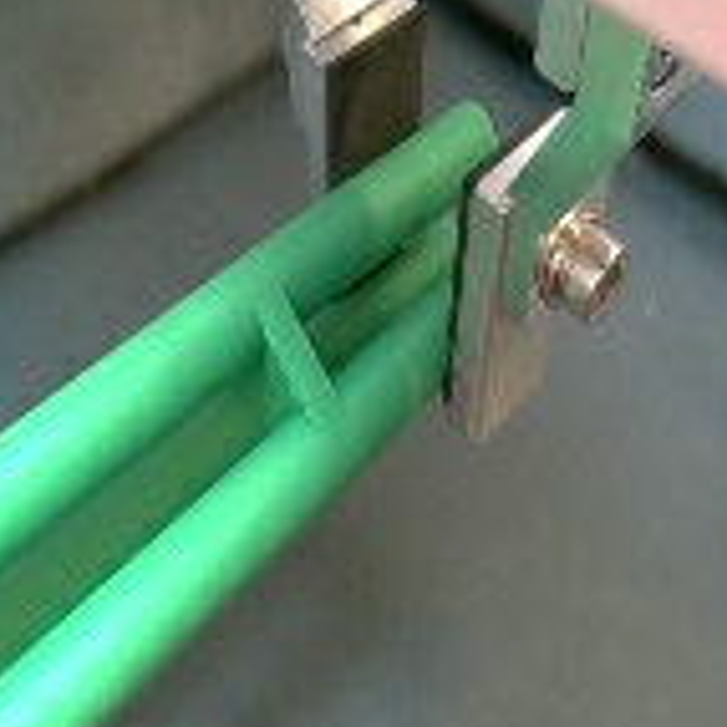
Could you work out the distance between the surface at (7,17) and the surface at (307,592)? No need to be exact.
145 millimeters
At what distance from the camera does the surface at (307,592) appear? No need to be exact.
175 millimeters
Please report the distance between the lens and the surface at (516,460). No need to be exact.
195 millimeters
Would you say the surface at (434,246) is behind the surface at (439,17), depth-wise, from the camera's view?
no
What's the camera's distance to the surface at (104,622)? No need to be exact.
114 millimeters
